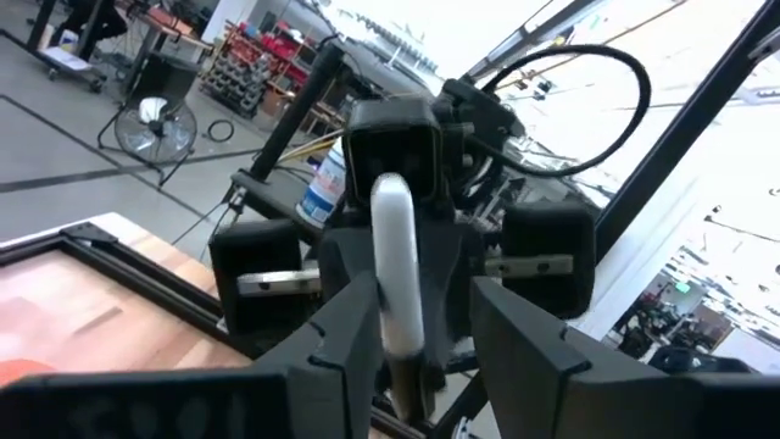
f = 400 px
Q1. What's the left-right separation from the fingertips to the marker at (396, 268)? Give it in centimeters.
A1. left by 0.9

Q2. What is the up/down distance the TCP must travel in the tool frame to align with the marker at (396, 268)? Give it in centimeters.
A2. up by 0.6

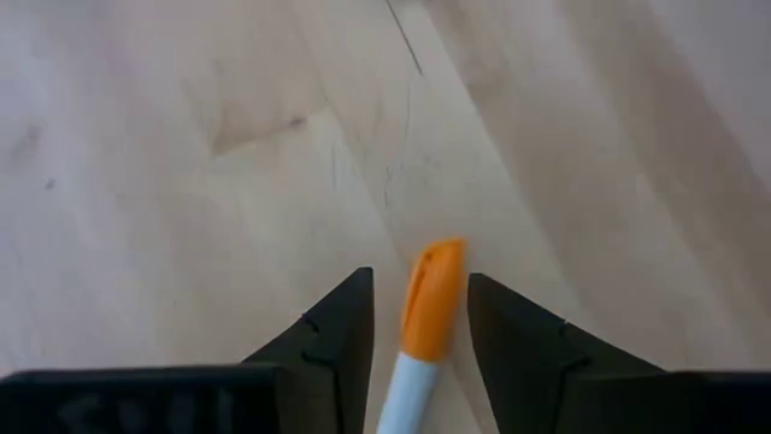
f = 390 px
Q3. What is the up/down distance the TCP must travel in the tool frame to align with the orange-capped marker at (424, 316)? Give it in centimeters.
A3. down by 1.3

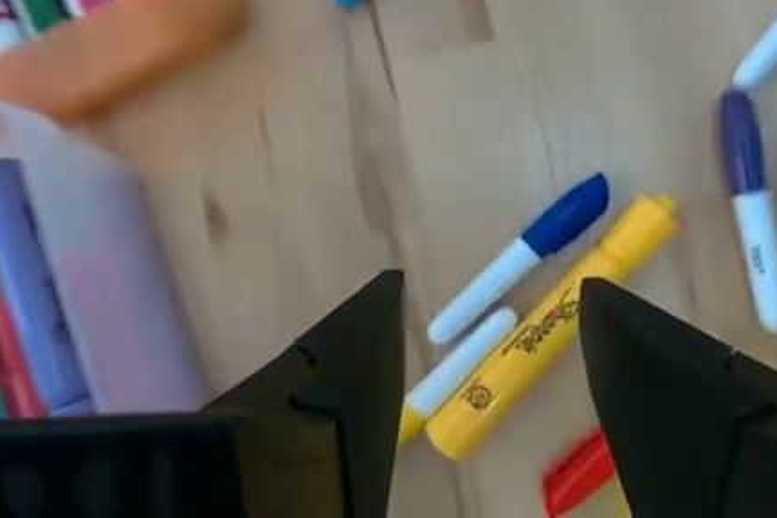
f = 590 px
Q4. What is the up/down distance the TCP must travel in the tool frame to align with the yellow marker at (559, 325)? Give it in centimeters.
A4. down by 6.1

